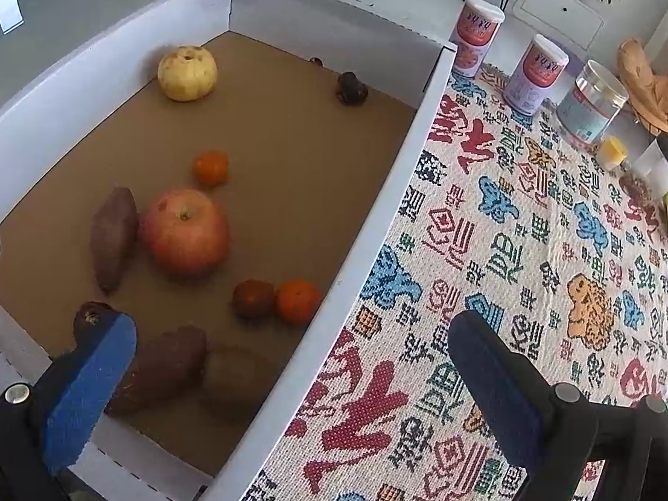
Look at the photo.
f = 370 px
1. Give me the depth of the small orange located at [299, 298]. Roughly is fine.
258 mm
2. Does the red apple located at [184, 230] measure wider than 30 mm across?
yep
